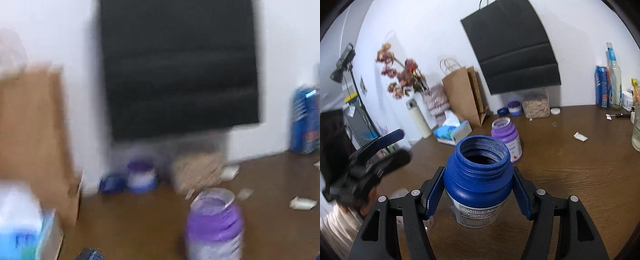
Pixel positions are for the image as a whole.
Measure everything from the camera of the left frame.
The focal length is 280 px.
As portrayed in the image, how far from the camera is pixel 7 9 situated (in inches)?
17.19

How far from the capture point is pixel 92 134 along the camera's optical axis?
0.536 m

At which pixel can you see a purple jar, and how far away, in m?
(213,236), 0.267 m

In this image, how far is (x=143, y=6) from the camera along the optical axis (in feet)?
1.278

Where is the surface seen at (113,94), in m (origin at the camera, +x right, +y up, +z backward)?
(-0.070, 0.054, -0.416)

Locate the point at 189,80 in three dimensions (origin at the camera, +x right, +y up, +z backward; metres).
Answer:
(0.044, 0.077, -0.423)

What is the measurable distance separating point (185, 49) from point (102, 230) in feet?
1.011

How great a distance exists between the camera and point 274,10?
560mm

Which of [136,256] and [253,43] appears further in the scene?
[253,43]

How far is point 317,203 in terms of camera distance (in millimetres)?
408

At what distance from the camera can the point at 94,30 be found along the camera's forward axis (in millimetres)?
489

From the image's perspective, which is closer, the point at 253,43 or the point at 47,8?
the point at 253,43

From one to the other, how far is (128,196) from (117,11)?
1.082 feet

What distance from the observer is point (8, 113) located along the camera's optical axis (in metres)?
0.424

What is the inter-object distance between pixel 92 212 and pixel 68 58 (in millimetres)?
282

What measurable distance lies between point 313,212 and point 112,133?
0.346 meters

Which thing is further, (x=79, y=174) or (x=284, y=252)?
(x=79, y=174)

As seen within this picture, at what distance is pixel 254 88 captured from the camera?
1.434 feet
